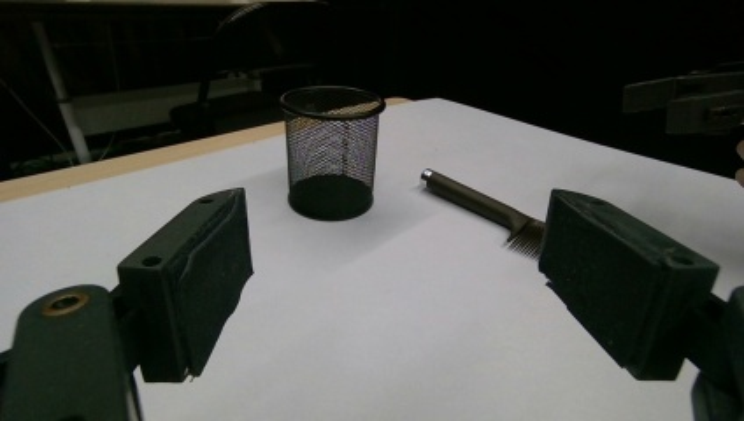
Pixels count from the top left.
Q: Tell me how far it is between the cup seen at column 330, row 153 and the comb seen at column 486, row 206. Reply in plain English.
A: Just about 15.5 cm.
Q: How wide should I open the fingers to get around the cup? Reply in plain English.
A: Around 7.7 cm across.
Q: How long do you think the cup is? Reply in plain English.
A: It's 12.7 cm long.
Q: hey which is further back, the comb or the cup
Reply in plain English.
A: The comb, it's more distant.
